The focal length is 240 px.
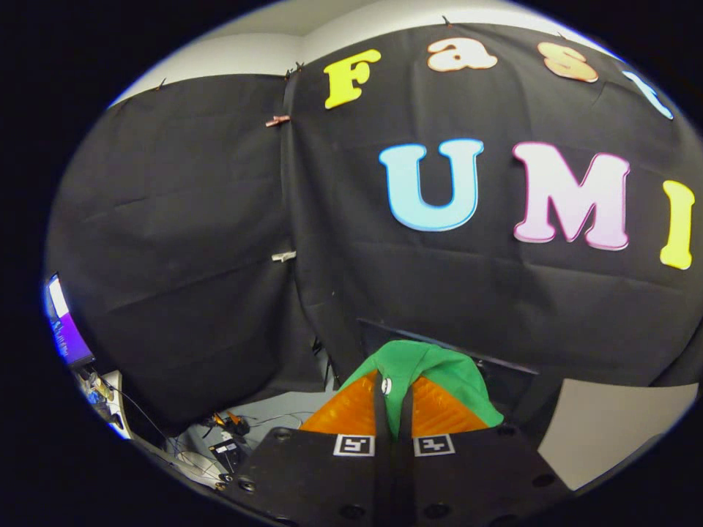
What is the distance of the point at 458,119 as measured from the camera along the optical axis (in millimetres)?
541

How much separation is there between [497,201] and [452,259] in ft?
0.812

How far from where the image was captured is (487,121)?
0.491 meters

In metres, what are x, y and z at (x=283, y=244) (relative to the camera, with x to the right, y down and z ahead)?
(-0.321, -0.101, 1.097)

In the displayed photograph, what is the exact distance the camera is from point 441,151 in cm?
61.1

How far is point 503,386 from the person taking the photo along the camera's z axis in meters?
0.295

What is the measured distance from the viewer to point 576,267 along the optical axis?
441 millimetres

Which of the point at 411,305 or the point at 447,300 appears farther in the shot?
the point at 411,305

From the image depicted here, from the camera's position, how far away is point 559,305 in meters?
0.492

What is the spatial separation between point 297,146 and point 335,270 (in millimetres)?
689

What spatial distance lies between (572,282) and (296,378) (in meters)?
1.498

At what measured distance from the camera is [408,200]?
729 mm

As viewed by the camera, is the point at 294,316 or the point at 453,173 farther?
the point at 294,316

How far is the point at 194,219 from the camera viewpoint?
814 millimetres

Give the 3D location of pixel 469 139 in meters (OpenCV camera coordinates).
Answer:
(0.317, -0.423, 0.546)

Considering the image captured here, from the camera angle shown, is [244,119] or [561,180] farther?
[244,119]

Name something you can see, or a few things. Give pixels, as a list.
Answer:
- green garment [453,373]

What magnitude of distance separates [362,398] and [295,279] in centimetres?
106.8
